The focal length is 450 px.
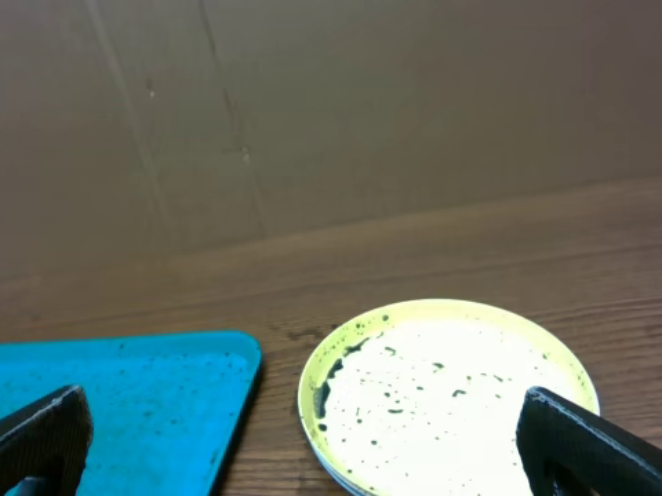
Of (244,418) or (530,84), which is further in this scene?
(530,84)

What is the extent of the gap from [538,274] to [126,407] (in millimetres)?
393

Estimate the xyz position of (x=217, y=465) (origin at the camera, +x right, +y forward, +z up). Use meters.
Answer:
(-0.075, 0.289, -0.143)

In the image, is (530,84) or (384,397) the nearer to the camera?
(384,397)

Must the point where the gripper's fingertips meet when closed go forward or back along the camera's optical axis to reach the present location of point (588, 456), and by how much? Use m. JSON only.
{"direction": "back", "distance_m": 0.019}

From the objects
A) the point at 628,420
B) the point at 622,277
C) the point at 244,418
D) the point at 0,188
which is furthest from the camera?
the point at 0,188

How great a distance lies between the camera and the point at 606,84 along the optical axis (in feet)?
1.69

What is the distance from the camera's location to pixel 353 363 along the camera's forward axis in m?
0.35

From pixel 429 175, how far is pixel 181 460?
0.43 metres

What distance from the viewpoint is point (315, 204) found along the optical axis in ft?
1.99

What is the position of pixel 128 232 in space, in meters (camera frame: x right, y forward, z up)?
(-0.303, 0.650, 0.024)

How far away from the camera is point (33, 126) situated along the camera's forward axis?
0.59 m

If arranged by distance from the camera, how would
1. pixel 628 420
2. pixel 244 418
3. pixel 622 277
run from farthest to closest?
pixel 622 277, pixel 244 418, pixel 628 420

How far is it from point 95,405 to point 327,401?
0.710 feet

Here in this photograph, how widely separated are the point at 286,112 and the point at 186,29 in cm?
15.1

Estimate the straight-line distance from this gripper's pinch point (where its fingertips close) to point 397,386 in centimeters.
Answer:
24.5

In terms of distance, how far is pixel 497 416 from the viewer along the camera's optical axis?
0.29 meters

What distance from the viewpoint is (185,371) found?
403mm

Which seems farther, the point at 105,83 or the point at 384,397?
the point at 105,83

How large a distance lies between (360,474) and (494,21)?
47.1cm

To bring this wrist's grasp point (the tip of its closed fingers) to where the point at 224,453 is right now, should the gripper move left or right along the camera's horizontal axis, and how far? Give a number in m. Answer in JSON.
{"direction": "left", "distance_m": 0.066}

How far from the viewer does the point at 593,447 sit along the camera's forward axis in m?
0.07

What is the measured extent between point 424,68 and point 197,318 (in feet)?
1.26

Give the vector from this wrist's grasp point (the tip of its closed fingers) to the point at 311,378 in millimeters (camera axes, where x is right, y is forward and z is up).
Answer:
(-9, 240, -63)

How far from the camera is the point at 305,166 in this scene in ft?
1.92

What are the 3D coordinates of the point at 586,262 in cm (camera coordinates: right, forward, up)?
(24.0, 43.5, -1.4)

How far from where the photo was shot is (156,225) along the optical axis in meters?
0.64
